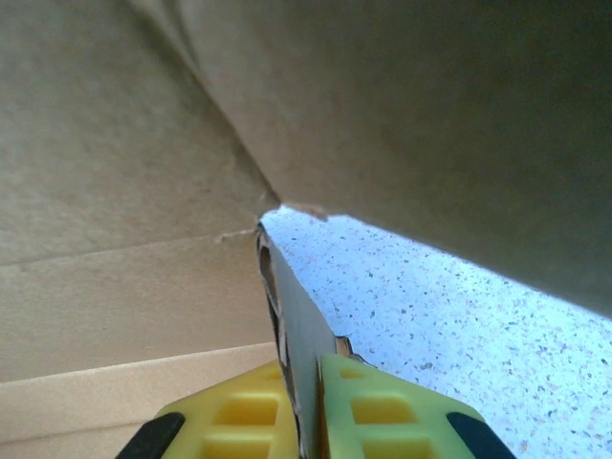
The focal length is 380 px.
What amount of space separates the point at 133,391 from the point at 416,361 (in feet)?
0.57

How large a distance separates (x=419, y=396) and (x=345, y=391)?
1.4 cm

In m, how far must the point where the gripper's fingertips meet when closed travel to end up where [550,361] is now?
0.19

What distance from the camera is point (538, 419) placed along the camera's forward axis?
19.5 centimetres

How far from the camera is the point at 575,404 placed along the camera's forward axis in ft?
0.65

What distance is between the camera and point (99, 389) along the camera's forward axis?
22.6 cm

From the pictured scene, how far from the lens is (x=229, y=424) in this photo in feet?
0.21

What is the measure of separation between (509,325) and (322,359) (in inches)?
7.46

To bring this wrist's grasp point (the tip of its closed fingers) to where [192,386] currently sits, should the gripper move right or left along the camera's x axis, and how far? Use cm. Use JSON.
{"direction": "left", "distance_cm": 7.0}

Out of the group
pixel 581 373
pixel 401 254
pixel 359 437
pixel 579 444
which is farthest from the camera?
pixel 401 254

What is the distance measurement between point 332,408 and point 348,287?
20.4 cm

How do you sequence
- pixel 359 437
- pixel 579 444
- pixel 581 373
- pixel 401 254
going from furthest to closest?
pixel 401 254
pixel 581 373
pixel 579 444
pixel 359 437

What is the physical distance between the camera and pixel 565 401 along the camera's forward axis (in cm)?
19.8

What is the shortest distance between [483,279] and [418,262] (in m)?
0.04

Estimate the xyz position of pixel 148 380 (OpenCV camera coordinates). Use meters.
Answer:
(-0.096, 0.089, 0.226)

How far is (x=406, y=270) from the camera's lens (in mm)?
269

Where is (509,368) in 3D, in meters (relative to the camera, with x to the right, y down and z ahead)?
(0.116, 0.078, 0.214)

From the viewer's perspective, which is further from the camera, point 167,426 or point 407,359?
point 407,359

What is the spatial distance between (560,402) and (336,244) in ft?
0.56

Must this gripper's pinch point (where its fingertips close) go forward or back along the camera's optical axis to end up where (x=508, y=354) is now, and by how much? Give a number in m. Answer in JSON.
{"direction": "forward", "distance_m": 0.126}

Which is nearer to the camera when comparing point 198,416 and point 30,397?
point 198,416

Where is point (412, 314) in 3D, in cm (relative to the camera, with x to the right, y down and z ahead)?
(6.9, 5.3, 24.7)

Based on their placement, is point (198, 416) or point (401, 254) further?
point (401, 254)

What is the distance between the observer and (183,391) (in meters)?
0.23

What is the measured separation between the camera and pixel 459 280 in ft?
0.84

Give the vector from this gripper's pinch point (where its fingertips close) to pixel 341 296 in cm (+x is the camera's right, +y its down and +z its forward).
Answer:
(2.3, 1.0, 17.1)

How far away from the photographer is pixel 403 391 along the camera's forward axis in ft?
0.23
